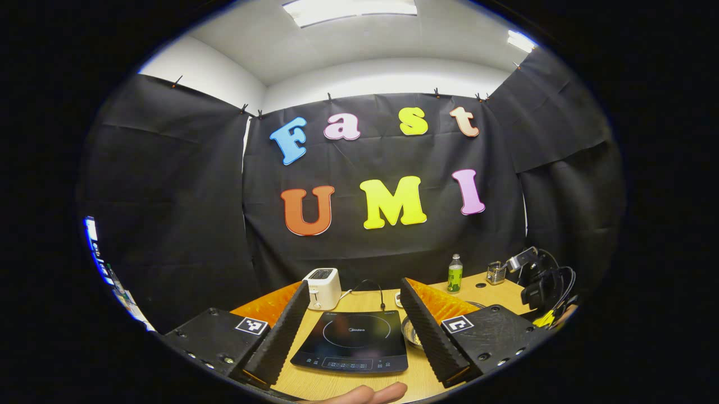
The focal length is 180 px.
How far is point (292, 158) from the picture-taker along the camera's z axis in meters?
0.99

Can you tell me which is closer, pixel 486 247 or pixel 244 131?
pixel 486 247

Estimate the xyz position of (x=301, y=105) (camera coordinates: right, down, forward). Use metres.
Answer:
(-0.384, -0.791, 1.022)

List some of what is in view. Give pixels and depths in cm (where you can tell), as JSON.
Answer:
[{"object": "pot", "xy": [412, 332]}, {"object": "cooktop", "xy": [351, 339], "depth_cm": 34.1}]

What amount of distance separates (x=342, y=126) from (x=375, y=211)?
2.020ft

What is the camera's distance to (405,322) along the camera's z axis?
0.38 metres

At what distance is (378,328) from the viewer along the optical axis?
390 mm

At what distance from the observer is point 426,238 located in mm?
872

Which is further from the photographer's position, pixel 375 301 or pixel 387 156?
pixel 387 156

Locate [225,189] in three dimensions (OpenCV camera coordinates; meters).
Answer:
(-0.740, -0.104, 0.809)

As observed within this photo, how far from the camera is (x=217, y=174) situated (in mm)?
763

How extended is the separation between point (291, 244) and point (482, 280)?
99.6cm

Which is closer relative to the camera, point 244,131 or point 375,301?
point 375,301

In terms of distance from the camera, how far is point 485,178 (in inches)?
32.61

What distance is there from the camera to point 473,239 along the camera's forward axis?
82.3cm

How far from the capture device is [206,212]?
67.5 cm

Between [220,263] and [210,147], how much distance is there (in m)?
0.72

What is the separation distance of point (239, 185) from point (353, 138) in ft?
2.48
